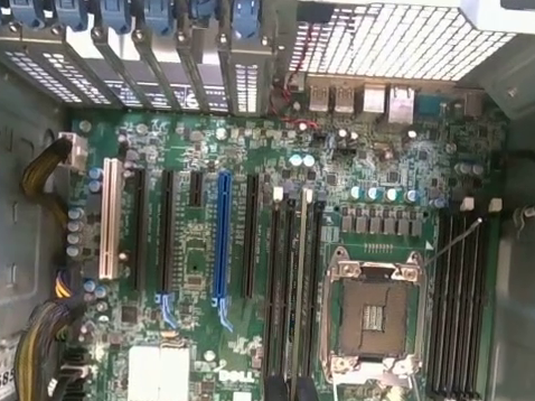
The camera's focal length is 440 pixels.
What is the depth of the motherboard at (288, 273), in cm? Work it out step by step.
Actual span ≈ 30.4 cm
Opposite edges: (81, 280), (494, 267)
Apparent span = √((494 - 81)² + (280 - 267)²) = 413 px
Distance = focal length × actual span / apparent span = 440 × 30.4 / 413 = 32.4 cm
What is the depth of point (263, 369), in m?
0.33
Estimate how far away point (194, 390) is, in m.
0.33
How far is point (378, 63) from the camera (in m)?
0.26
